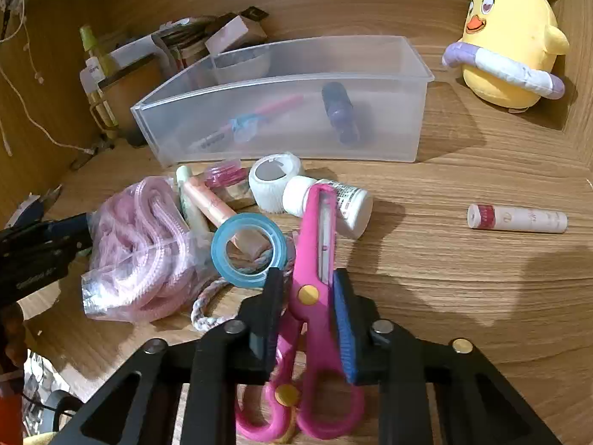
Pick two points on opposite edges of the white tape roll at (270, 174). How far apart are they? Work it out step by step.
Real span: about 4.3 cm
Edges: (259, 206), (285, 152)
Apparent span = sqrt((285 - 259)^2 + (206 - 152)^2) = 60 px
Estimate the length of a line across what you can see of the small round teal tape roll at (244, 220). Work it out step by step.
Real span: about 3.8 cm
Edges: (221, 275), (275, 224)
Apparent span = sqrt((275 - 221)^2 + (275 - 224)^2) = 74 px
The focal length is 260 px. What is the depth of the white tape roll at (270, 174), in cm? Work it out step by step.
Depth = focal length * real span / apparent span = 260 * 4.3 / 60 = 18.6 cm
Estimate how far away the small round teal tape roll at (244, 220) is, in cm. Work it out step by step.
Depth = focal length * real span / apparent span = 260 * 3.8 / 74 = 13.4 cm
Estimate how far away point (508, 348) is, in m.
0.089
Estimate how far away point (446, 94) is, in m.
0.279
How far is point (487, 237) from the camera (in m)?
0.137
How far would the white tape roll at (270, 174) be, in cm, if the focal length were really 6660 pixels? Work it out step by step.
Depth = focal length * real span / apparent span = 6660 * 4.3 / 60 = 477.3 cm
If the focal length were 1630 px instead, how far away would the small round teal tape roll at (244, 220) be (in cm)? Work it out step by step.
Depth = focal length * real span / apparent span = 1630 * 3.8 / 74 = 83.7 cm
